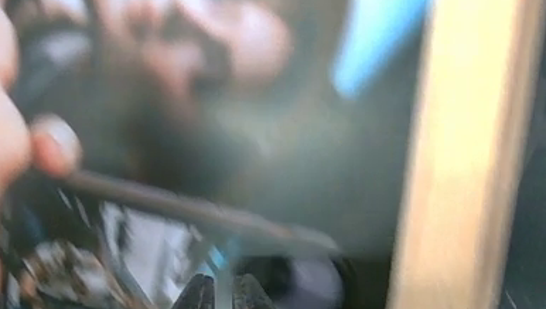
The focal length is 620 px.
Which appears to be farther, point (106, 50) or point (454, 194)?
point (106, 50)

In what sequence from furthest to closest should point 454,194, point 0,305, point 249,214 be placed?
point 0,305, point 249,214, point 454,194

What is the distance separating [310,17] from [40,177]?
3.55 inches

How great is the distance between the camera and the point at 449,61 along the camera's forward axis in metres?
0.135

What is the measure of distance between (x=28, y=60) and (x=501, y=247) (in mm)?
135

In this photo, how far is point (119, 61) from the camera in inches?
6.50

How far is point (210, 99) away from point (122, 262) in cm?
5.2

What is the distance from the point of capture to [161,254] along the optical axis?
16.4 cm

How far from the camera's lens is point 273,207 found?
6.03 inches

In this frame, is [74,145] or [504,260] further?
[74,145]

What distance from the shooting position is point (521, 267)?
0.448ft

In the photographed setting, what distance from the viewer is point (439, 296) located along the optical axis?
136 mm

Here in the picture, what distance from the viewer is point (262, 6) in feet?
0.495

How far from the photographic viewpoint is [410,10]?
141 millimetres

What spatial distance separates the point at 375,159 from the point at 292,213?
24 millimetres

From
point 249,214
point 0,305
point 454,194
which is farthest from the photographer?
point 0,305

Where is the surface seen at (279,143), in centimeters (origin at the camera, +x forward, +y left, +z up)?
(15.2, -0.1, 0.2)

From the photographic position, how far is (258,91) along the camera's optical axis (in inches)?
6.00

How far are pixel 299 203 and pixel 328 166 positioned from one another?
12 millimetres

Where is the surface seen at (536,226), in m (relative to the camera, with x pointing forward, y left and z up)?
(0.135, -0.056, -0.016)

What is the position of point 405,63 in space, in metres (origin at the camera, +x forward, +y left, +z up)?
(0.142, -0.029, 0.020)

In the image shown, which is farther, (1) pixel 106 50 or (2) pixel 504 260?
(1) pixel 106 50

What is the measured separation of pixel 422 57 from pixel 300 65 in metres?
0.028
